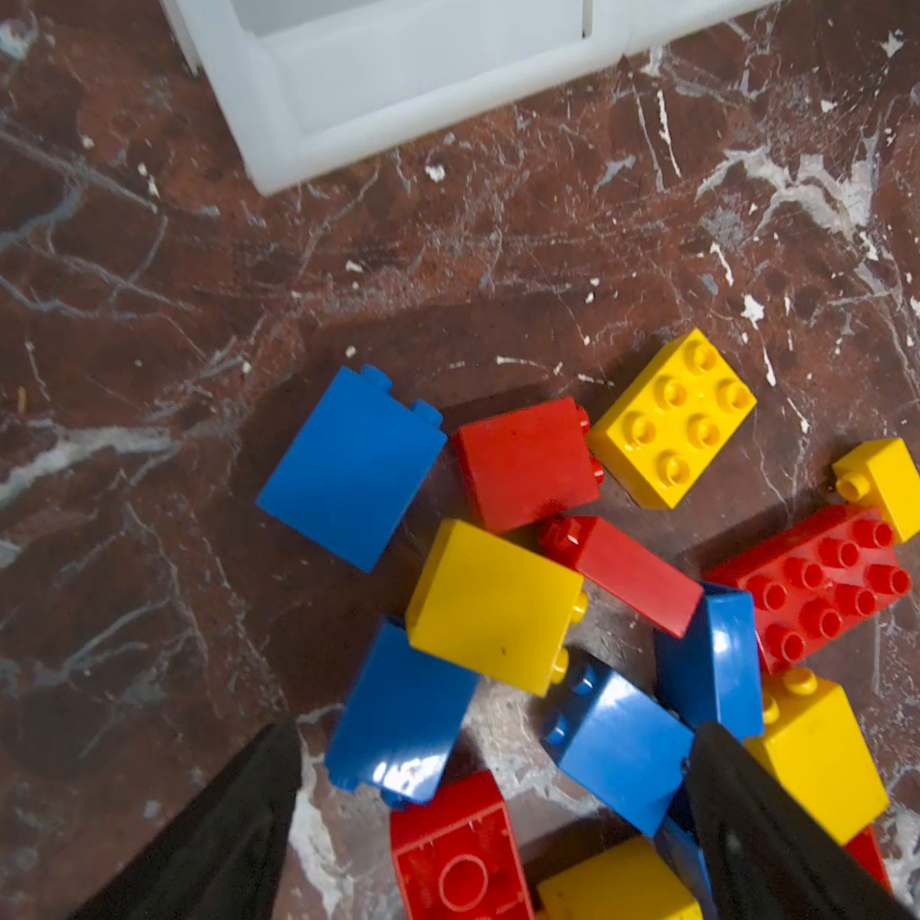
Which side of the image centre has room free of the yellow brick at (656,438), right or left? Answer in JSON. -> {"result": "left"}
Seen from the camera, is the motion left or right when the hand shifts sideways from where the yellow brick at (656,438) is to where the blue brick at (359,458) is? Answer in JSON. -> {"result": "left"}
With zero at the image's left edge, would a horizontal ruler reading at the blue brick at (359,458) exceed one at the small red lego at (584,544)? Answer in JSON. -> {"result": "no"}
